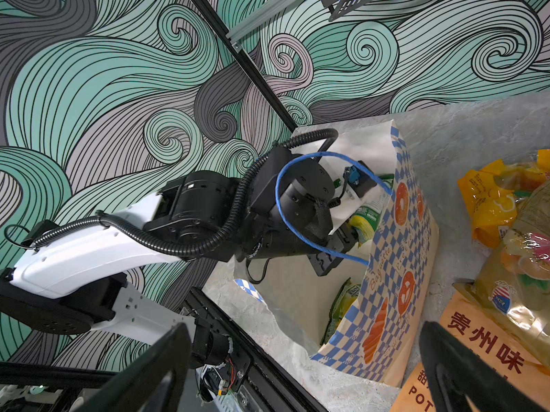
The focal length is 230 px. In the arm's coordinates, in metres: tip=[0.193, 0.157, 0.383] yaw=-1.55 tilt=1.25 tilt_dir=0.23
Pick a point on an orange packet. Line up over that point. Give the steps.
Orange packet: at (463, 319)
Spot straight below the gripper: (439, 394)
Error right in the image ~ 0.067 m
Error up in the image ~ 0.084 m
Image right, in the arm's axes = (cos(yaw), sin(yaw)) = (cos(-1.55), sin(-1.55)) = (0.021, -1.000)
Image up, in the arm's axes = (-sin(yaw), cos(yaw)) = (1.000, 0.021)
Move = error right * image right + error up * image up = 0.067 * (0.021, -1.000) + 0.084 * (1.000, 0.021) = (0.085, -0.065) m
Target = tip + move = (0.193, 0.157) + (0.085, -0.065) = (0.278, 0.092) m
Distance to move = sqrt(0.085**2 + (-0.065)**2) = 0.107 m
Lined up before the move (within 0.02 m)? 0.107 >= 0.02, so no
